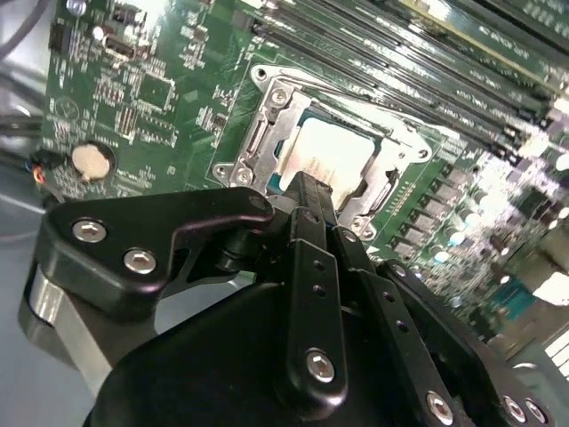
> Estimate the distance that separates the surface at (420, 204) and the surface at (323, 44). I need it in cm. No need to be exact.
Approx. 10 cm.
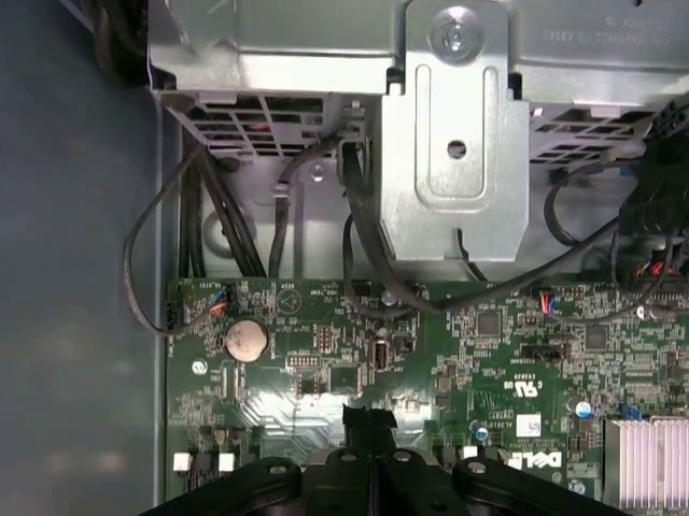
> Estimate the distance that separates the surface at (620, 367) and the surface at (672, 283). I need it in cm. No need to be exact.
Approx. 5 cm.
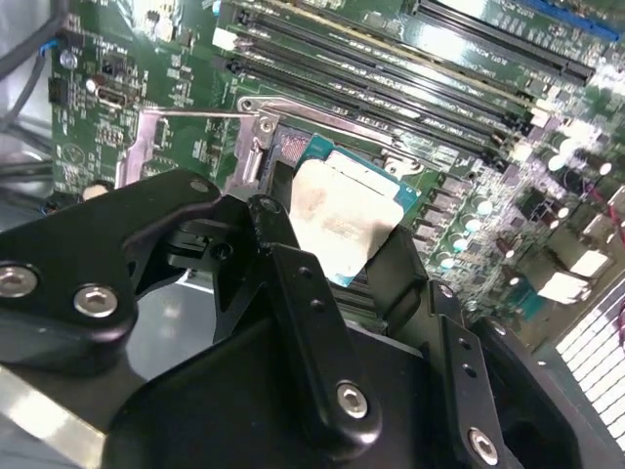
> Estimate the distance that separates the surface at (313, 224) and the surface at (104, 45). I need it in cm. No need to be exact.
Approx. 14 cm.
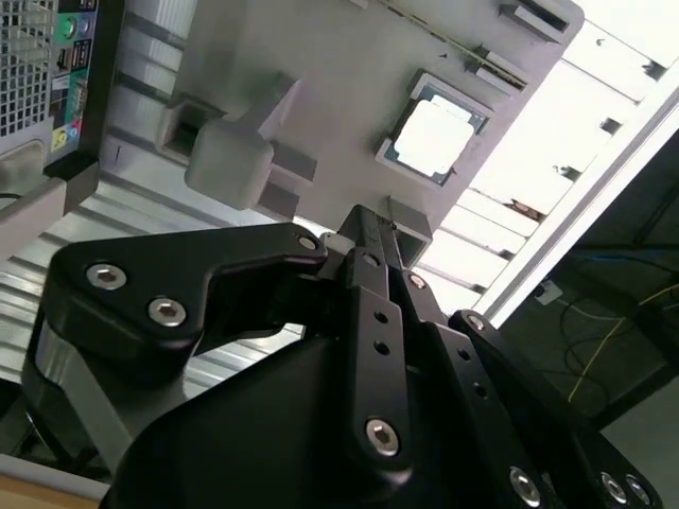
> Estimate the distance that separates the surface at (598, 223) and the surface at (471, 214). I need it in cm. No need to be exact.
Approx. 103 cm.
